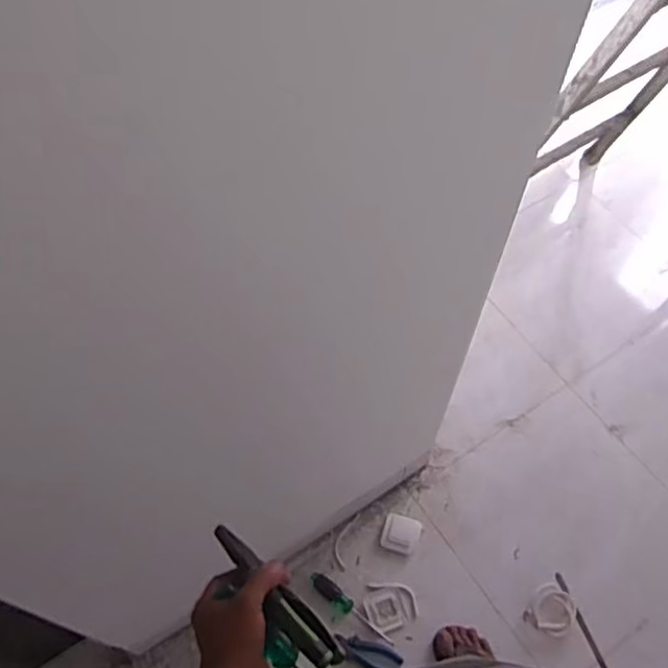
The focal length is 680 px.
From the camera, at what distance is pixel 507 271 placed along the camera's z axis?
7.038 feet

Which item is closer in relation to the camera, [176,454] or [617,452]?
[176,454]

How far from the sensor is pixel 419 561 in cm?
152.0

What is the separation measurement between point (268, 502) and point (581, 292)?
1198mm

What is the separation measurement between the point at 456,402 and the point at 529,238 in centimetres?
72.6

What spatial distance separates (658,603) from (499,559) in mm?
337

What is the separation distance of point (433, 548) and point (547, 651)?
0.306 metres

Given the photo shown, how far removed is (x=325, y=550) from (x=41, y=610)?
23.97 inches

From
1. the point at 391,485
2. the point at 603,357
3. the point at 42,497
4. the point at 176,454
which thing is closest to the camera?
the point at 42,497

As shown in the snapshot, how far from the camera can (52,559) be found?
45.68 inches

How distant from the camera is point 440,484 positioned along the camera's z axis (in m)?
1.625

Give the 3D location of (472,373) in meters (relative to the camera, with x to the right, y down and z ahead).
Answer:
(0.347, 0.098, 1.705)

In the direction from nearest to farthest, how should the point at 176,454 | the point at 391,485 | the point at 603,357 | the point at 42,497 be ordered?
the point at 42,497 → the point at 176,454 → the point at 391,485 → the point at 603,357

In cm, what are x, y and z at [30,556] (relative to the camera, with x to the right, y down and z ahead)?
(-50.8, 37.3, 113.9)

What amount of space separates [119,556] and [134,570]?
42 mm

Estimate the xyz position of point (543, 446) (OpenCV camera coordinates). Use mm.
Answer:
(510, 273, 1657)

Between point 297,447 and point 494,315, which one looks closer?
point 297,447

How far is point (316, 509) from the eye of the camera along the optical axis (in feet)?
4.692

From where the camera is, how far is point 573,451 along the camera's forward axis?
1640 mm

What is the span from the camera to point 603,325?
195.3 centimetres

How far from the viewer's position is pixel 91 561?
47.36 inches

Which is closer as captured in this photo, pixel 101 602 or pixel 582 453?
pixel 101 602

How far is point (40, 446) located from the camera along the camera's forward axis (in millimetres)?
1130
